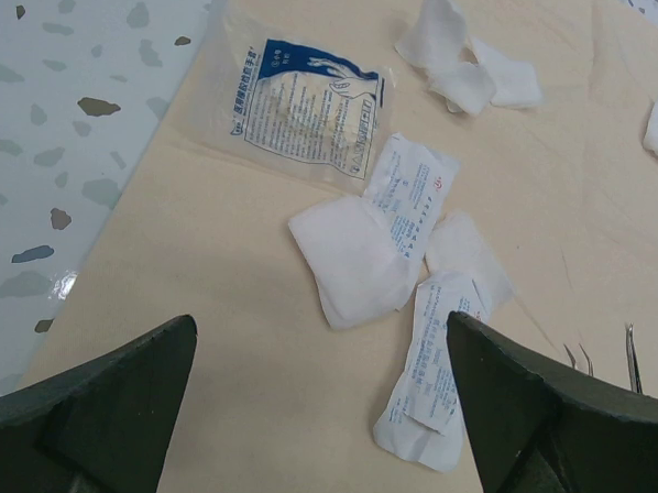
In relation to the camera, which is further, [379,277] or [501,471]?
[379,277]

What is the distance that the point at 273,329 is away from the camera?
22.4cm

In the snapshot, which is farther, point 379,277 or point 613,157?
point 613,157

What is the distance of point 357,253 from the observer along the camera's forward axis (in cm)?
23.9

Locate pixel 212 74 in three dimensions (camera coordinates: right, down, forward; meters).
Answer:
(-0.068, -0.102, 0.255)

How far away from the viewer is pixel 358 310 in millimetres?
231

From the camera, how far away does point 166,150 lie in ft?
0.77

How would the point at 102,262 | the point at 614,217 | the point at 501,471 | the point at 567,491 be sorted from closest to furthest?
the point at 567,491
the point at 501,471
the point at 102,262
the point at 614,217

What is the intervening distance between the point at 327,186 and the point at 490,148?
0.460ft

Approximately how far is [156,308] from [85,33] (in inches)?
6.23

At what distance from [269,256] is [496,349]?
15.1 cm

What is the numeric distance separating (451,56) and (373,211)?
0.438 ft

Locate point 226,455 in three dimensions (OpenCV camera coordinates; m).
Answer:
(-0.048, 0.097, 0.199)

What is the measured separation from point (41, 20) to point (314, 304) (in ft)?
0.69

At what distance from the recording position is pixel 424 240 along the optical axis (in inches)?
10.46

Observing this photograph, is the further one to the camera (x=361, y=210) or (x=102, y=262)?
(x=361, y=210)

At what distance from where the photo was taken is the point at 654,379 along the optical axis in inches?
12.15

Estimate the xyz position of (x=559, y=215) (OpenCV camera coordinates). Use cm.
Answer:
(17.8, -2.4, 32.3)

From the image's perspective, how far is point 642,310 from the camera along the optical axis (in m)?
0.33

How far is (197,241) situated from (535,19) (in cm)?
37.1

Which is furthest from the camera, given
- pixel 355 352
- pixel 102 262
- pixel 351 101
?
pixel 351 101

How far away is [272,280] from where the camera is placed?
9.12 inches

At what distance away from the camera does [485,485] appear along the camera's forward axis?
0.11 metres
